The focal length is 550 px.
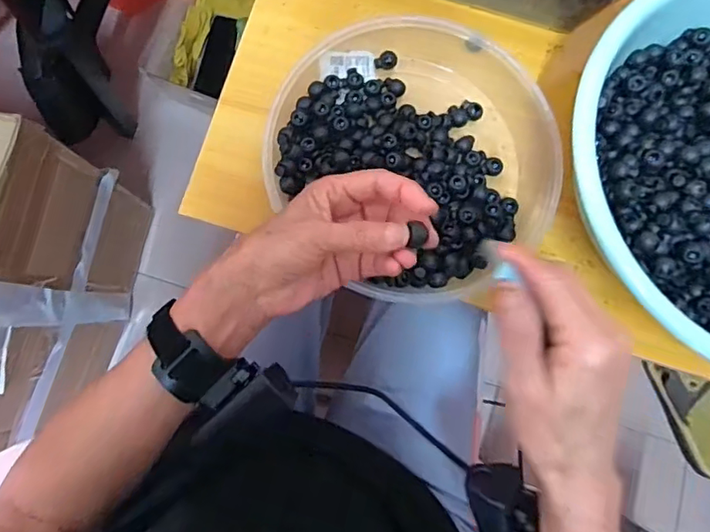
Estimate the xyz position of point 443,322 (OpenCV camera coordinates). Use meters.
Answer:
(0.072, 0.044, 0.492)

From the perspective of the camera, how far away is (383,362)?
1.740 ft

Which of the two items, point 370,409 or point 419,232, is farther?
point 370,409

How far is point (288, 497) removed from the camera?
38.1 centimetres

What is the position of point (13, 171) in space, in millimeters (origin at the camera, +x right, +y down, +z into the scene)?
(-313, -87, 464)

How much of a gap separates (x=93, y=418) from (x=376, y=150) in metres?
0.274

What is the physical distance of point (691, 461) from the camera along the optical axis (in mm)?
968

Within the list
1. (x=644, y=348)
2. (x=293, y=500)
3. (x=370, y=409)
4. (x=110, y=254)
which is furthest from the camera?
(x=644, y=348)

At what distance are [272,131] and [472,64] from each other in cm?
19.4

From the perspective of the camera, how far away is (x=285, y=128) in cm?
42.6

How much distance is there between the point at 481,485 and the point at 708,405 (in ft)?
2.451

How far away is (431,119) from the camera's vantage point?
1.497 ft

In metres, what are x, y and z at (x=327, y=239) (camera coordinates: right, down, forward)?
(-0.017, -0.017, 0.315)

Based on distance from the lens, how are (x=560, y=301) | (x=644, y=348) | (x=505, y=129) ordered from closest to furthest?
(x=560, y=301) → (x=505, y=129) → (x=644, y=348)

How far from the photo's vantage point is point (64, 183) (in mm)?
577

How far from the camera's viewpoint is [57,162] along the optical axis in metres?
0.553

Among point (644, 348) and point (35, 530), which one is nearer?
point (35, 530)

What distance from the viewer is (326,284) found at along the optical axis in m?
0.352

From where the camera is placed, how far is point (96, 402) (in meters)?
0.332

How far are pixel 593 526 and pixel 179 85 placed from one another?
862 millimetres

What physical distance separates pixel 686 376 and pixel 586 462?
75.0 centimetres

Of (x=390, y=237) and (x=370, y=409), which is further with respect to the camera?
(x=370, y=409)

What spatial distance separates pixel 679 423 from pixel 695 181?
2.149ft
